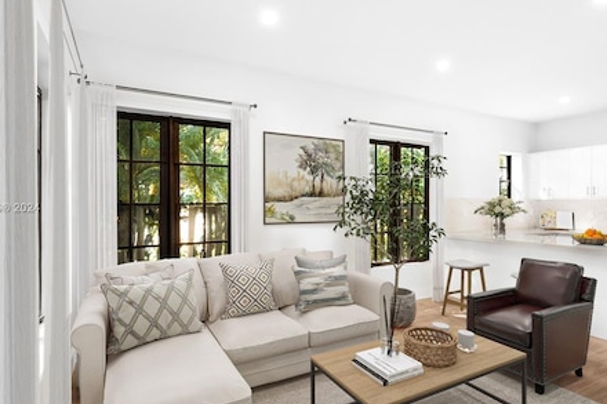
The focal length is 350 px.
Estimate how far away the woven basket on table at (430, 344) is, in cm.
192.7
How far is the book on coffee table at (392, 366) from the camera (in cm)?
185.9
